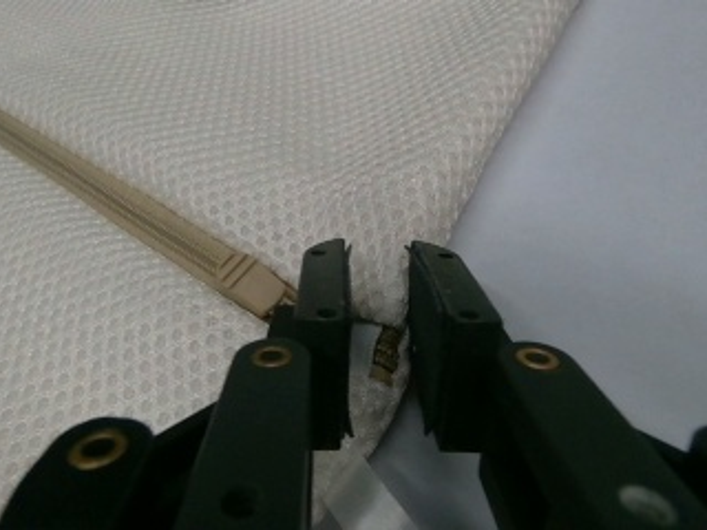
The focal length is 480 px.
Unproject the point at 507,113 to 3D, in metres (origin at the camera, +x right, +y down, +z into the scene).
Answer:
(0.040, -0.040, 0.127)

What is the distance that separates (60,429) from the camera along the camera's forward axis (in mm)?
95

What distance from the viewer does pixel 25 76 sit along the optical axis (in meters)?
0.173

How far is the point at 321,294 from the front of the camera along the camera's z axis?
3.15 inches

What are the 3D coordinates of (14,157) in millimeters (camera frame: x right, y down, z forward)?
(-112, -36, 154)

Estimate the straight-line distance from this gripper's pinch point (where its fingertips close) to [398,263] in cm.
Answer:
1.4

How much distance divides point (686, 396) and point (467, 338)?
6.1cm

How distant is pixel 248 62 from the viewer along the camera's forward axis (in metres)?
0.163

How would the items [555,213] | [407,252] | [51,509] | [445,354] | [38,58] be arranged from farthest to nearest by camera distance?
[38,58] > [555,213] > [407,252] > [445,354] > [51,509]

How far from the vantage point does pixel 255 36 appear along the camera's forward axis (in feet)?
0.562

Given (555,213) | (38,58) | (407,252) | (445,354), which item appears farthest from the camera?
(38,58)

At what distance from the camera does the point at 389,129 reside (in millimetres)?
128

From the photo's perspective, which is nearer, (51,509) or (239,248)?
(51,509)

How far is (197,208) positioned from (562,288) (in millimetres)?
90

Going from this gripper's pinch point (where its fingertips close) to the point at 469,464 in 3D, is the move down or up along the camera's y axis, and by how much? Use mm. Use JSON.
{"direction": "down", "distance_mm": 33}

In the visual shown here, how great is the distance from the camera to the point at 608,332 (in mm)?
108

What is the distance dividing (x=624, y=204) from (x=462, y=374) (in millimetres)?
78

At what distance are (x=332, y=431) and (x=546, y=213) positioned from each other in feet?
0.264

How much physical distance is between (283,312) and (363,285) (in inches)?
0.81

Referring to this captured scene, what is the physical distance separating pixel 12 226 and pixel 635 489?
0.154 meters

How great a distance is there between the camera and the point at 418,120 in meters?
0.126

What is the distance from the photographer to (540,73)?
0.141 metres

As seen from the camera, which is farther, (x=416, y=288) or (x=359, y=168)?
(x=359, y=168)

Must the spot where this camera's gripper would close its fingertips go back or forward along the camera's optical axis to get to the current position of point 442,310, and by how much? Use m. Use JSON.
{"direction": "back", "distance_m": 0.039}

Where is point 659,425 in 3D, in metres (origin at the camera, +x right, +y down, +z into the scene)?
(0.061, 0.032, 0.098)

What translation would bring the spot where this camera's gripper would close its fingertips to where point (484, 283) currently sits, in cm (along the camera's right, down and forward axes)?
(2.7, -0.2, 0.4)

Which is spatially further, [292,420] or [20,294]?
[20,294]
